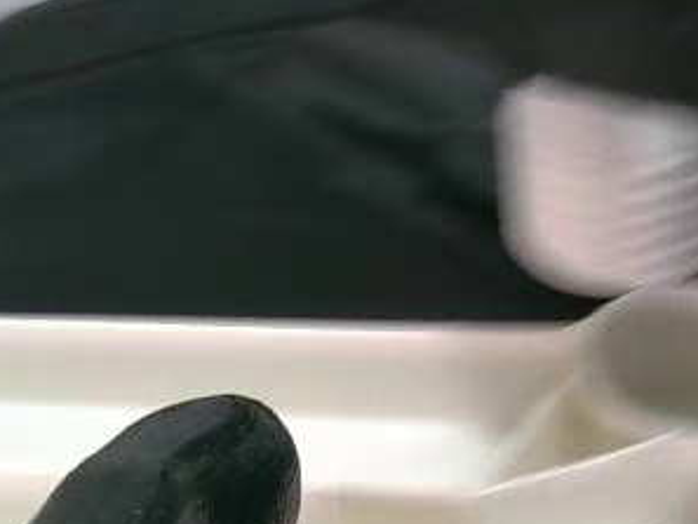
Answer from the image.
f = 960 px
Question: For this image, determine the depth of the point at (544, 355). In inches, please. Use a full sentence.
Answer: Seen from the camera, the point at (544, 355) lies at a depth of 8.3 inches.

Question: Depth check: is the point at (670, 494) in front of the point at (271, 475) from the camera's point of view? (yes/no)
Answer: No

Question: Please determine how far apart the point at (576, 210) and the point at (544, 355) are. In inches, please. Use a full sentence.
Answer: The point at (576, 210) and the point at (544, 355) are 1.7 inches apart.

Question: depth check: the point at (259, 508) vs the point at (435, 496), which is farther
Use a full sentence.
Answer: Of the point at (259, 508) and the point at (435, 496), the one sitting further away is the point at (435, 496).

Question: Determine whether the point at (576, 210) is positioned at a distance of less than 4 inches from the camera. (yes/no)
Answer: No

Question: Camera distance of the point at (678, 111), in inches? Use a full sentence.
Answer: Relative to the camera, the point at (678, 111) sits at a depth of 5.6 inches.

